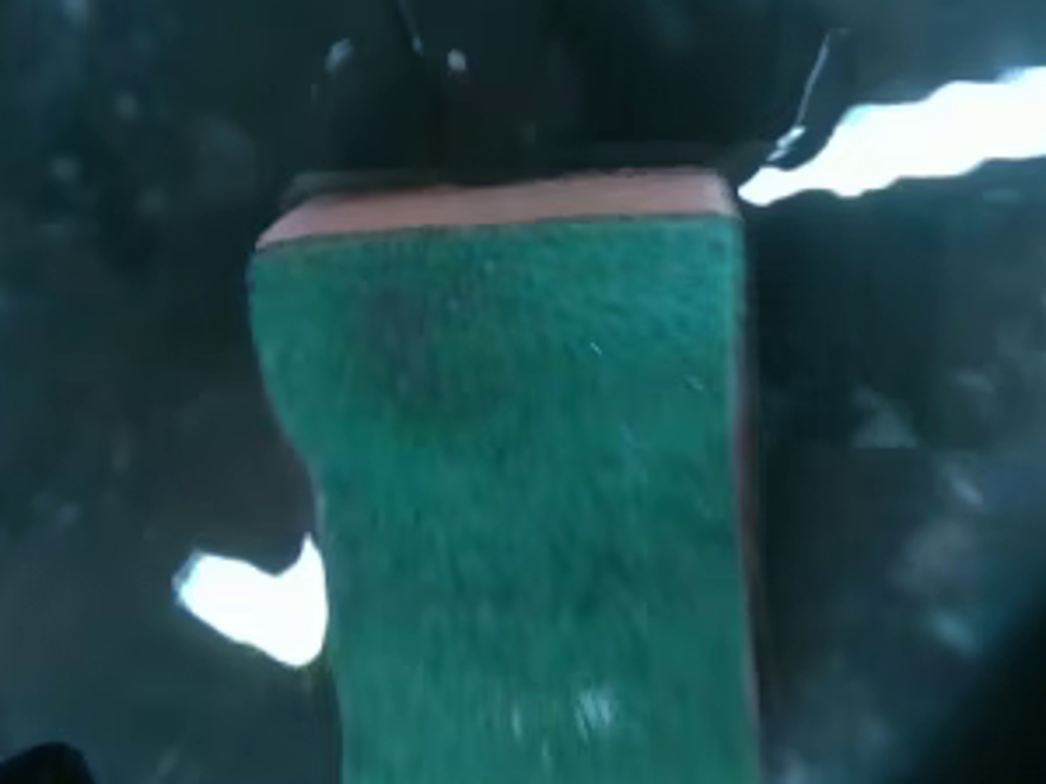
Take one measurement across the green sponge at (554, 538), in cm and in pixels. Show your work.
Physical size ≈ 5.0 cm
Endpoints: (328, 557), (743, 523)
Apparent size = √((743 − 328)² + (557 − 523)²) = 416 px
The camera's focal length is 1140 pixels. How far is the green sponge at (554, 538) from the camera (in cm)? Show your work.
Depth = focal length × physical size / apparent size = 1140 × 5.0 / 416 = 13.7 cm
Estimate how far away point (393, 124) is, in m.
0.148
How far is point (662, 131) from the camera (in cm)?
14.8
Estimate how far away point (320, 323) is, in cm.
12.9
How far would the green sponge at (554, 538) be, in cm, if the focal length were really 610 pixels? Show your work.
Depth = focal length × physical size / apparent size = 610 × 5.0 / 416 = 7.3 cm
